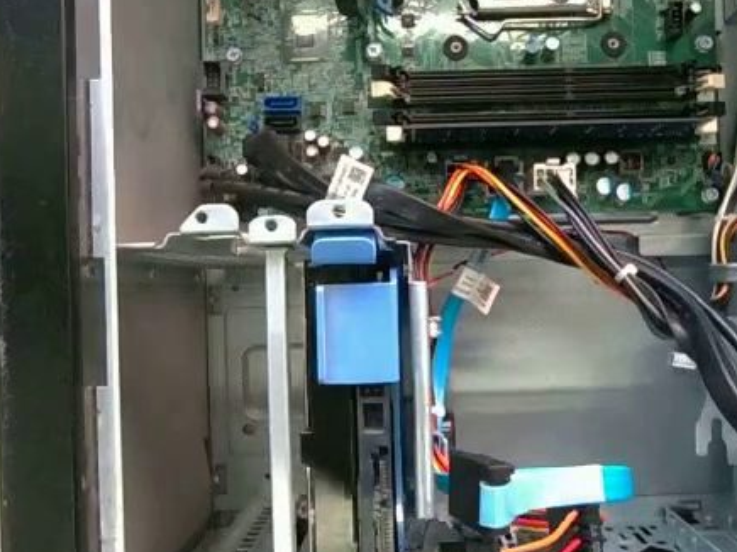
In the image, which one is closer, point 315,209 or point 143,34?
point 315,209

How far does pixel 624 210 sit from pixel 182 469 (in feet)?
0.755

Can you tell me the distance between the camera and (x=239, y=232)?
0.182 meters

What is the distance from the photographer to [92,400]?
0.169 m

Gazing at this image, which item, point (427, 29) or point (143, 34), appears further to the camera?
point (427, 29)

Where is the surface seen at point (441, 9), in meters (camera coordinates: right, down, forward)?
(0.035, -0.127, 0.319)

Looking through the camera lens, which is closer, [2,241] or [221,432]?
[2,241]

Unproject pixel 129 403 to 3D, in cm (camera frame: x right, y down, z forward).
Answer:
(-8.1, 4.4, 23.2)

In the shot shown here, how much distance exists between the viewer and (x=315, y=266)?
0.592ft

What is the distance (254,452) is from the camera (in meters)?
0.332

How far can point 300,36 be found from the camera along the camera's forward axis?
0.322m

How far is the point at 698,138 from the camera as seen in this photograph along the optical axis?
308 mm

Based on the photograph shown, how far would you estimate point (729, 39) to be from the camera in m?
0.321

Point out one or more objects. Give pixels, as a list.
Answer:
- blue data cable (546,496)

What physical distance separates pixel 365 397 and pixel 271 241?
48 mm

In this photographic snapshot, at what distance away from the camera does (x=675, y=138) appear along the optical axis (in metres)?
0.309

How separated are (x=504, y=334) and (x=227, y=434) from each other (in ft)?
0.475

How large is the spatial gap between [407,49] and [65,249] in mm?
205
